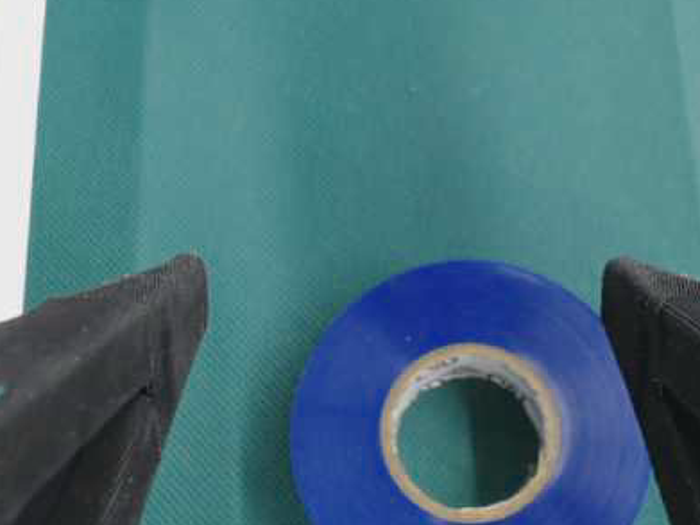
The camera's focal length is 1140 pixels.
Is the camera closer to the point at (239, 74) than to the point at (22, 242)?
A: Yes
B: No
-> B
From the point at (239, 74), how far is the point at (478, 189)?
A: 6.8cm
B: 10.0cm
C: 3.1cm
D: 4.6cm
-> A
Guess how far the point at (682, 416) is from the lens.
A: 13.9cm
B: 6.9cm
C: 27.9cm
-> A
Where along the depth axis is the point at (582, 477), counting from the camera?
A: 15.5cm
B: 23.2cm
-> B
